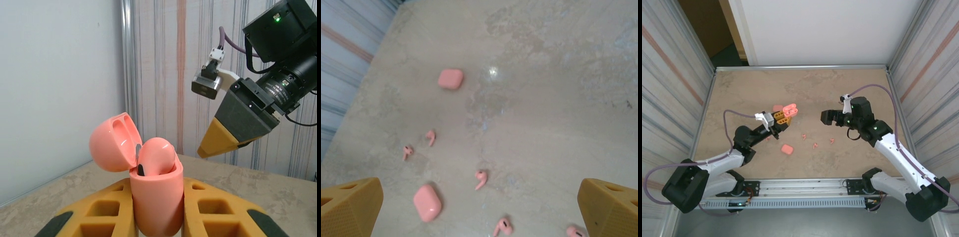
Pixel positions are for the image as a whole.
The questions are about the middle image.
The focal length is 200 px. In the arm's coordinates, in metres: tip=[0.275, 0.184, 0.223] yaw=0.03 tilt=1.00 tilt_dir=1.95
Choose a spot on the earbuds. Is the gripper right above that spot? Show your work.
Earbuds: pixel (480, 178)
Where the gripper would land: (554, 201)
Error right in the image ≈ -0.107 m
Error up in the image ≈ 0.035 m
Image right, in the arm's axes = (cos(yaw), sin(yaw)) = (cos(0.03), sin(0.03)) = (1.000, 0.030)
Image up, in the arm's axes = (-sin(yaw), cos(yaw)) = (-0.030, 1.000)
Move = error right * image right + error up * image up = -0.107 * (1.000, 0.030) + 0.035 * (-0.030, 1.000) = (-0.108, 0.032) m
Goal = tip + move = (0.275, 0.184) + (-0.108, 0.032) = (0.167, 0.216) m
Length of the move = sqrt((-0.108)^2 + 0.032^2) = 0.113 m
Lined up (within 0.02 m)? 0.113 >= 0.02, so no
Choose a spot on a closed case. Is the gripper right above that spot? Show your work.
Closed case: pixel (426, 202)
Where the gripper would land: (554, 201)
Error right in the image ≈ -0.207 m
Error up in the image ≈ 0.000 m
Image right, in the arm's axes = (cos(yaw), sin(yaw)) = (cos(0.03), sin(0.03)) = (1.000, 0.030)
Image up, in the arm's axes = (-sin(yaw), cos(yaw)) = (-0.030, 1.000)
Move = error right * image right + error up * image up = -0.207 * (1.000, 0.030) + 0.000 * (-0.030, 1.000) = (-0.207, -0.006) m
Goal = tip + move = (0.275, 0.184) + (-0.207, -0.006) = (0.068, 0.178) m
Length of the move = sqrt((-0.207)^2 + (-0.006)^2) = 0.207 m
Lined up (within 0.02 m)? 0.207 >= 0.02, so no
